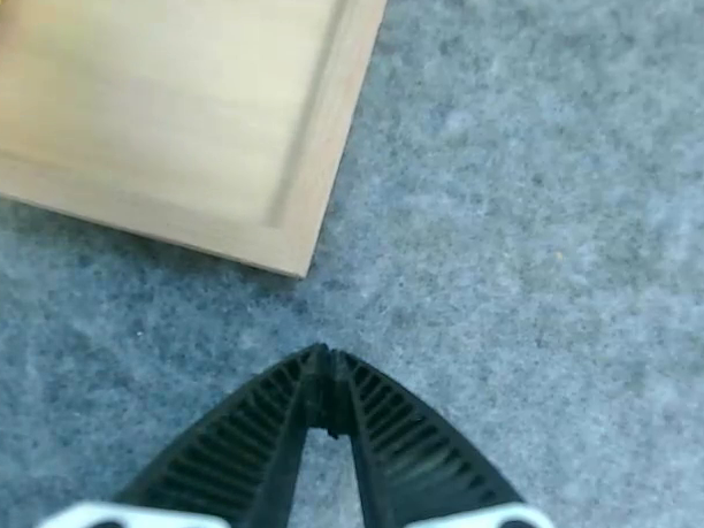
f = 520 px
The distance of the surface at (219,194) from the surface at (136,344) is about 1.7 inches.
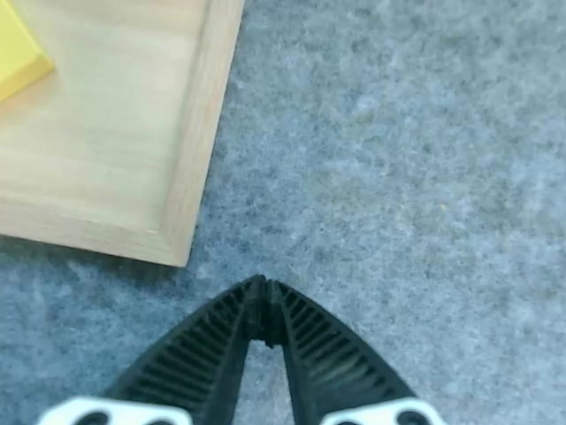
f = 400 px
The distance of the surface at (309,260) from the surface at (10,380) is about 4.1 inches.
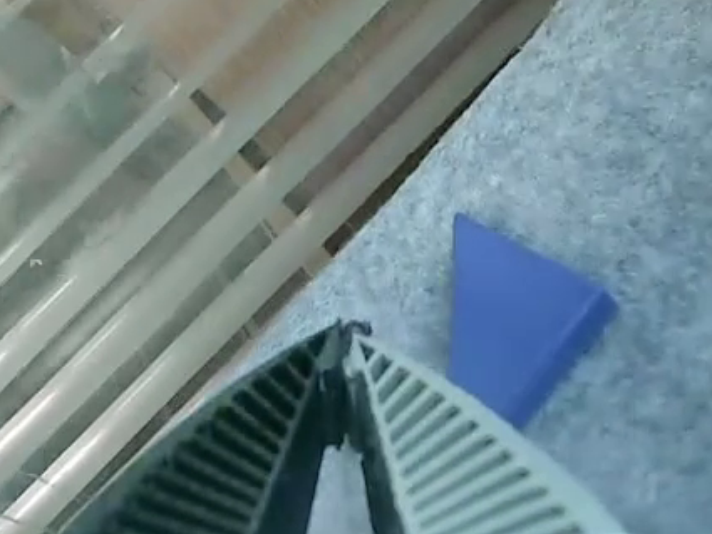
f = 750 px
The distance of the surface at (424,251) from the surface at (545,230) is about 1.4 inches.
